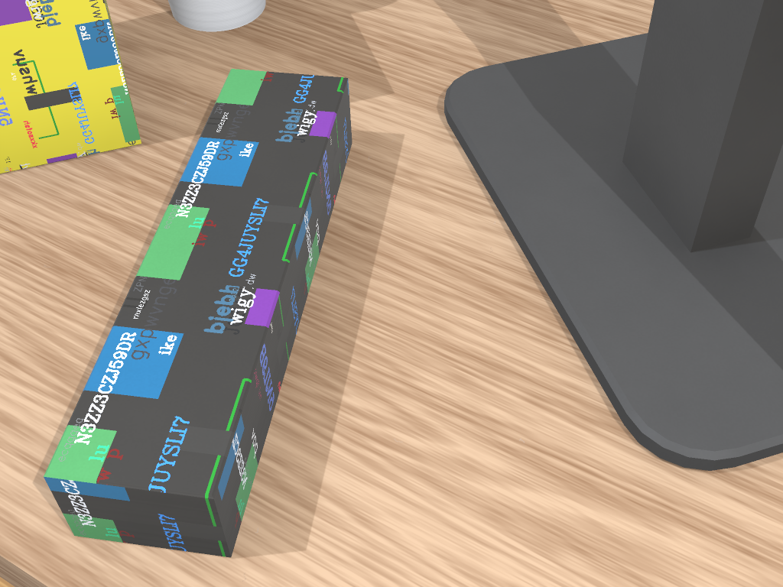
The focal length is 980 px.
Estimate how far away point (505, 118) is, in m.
0.418
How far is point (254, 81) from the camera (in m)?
0.397
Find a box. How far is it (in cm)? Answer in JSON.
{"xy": [209, 323], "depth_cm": 30.9}
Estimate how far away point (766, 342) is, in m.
0.332
